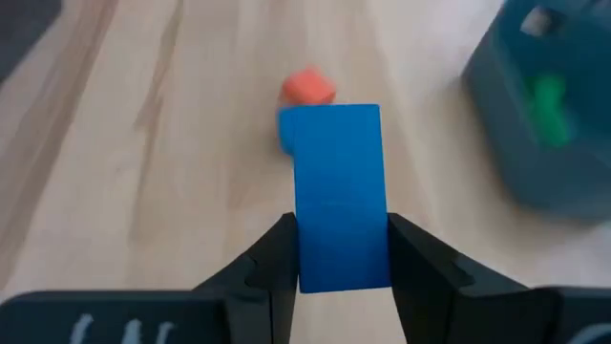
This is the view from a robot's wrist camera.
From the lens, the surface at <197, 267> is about 0.163m away.
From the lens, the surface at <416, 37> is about 0.338m away.
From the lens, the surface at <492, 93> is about 0.270m away.
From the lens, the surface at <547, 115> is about 0.288m away.
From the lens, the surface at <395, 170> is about 0.233m away.
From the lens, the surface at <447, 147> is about 0.262m away.
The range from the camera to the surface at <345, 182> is 0.100m.
